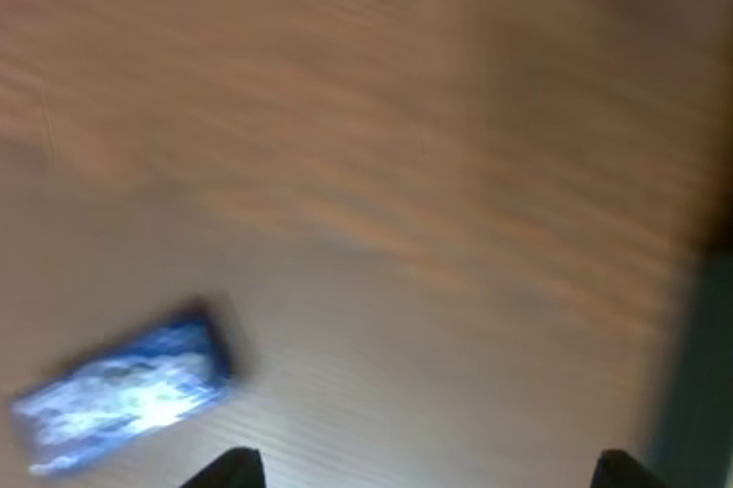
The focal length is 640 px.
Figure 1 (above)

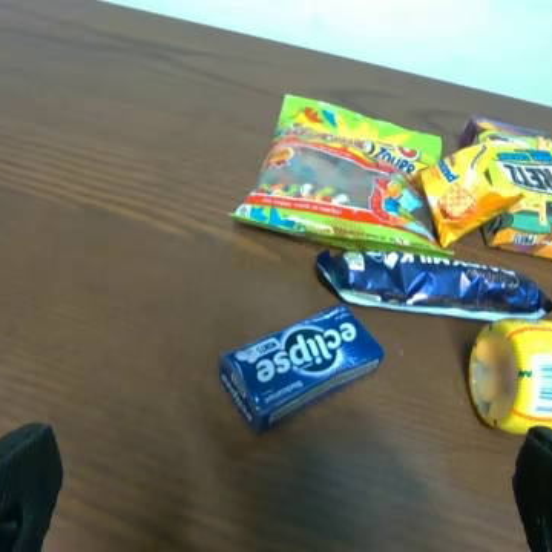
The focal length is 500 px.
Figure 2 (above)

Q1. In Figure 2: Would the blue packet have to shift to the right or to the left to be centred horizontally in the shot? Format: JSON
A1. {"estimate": "left"}

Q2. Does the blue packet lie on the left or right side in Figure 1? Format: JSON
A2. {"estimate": "left"}

